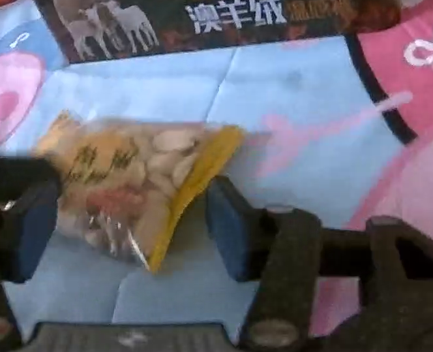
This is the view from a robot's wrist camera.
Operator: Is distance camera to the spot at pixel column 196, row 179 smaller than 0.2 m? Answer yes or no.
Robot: Yes.
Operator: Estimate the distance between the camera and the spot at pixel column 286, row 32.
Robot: 0.213 m.
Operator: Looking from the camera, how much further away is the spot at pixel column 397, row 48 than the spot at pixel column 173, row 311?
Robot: 0.043 m.
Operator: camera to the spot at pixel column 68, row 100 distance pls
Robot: 0.247 m.
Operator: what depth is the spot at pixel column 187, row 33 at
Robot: 0.232 m.
